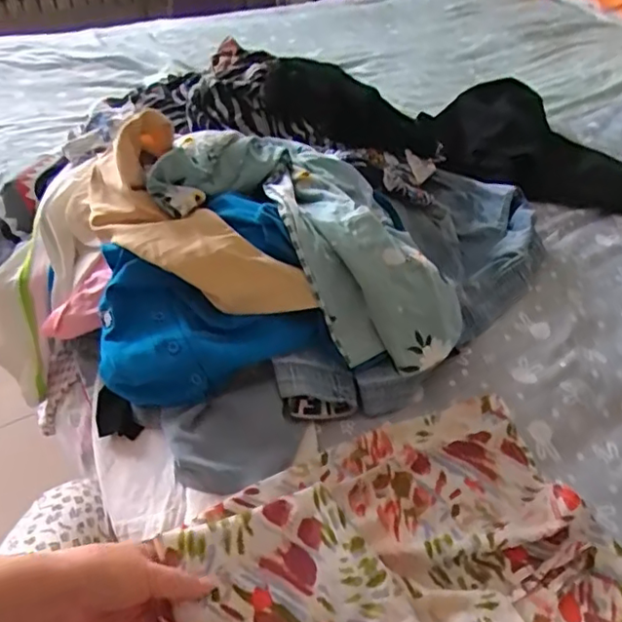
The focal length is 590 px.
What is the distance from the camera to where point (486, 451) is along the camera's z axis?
23.93 inches

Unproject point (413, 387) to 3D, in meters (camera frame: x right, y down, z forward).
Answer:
(0.112, 0.084, 0.649)

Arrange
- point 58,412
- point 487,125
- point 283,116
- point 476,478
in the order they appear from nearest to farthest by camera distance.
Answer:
1. point 476,478
2. point 58,412
3. point 283,116
4. point 487,125

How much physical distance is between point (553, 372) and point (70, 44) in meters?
1.14

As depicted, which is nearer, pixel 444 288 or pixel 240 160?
pixel 444 288

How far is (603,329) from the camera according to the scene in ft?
2.50

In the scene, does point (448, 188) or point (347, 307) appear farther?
point (448, 188)

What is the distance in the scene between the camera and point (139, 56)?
1.24m

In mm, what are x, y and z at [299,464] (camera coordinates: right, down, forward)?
(-11, 148, 573)

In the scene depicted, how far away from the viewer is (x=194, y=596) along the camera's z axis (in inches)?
18.25

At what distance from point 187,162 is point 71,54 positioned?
2.403ft

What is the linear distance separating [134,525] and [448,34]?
4.676 ft

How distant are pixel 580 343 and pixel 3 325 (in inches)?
27.63

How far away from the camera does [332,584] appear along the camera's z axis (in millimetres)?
499

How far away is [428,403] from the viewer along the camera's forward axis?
658mm

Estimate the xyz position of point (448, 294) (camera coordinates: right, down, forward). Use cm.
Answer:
(15.1, -1.8, 64.9)

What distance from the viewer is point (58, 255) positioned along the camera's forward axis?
0.71 metres

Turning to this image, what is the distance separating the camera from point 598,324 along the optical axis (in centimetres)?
76.9

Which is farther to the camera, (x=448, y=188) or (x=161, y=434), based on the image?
(x=448, y=188)

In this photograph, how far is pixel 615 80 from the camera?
1350 millimetres

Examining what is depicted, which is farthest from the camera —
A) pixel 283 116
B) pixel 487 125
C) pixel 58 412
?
pixel 487 125

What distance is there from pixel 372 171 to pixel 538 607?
20.43 inches

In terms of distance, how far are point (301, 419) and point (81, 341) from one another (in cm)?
27.9
